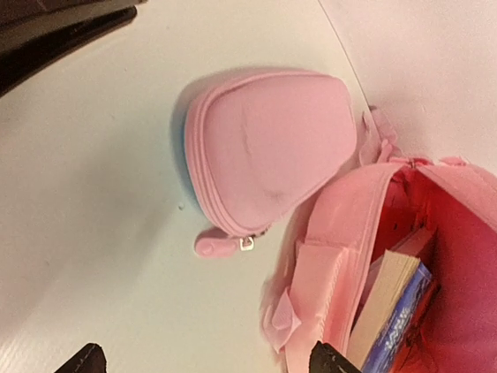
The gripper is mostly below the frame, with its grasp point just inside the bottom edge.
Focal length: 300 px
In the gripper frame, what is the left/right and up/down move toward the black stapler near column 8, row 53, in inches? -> 3.8 to the left / 4.2 up
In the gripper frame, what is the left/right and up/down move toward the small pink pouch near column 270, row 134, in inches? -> 1.5 to the right / 1.9 up
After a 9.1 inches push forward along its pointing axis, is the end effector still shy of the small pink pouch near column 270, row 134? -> No.
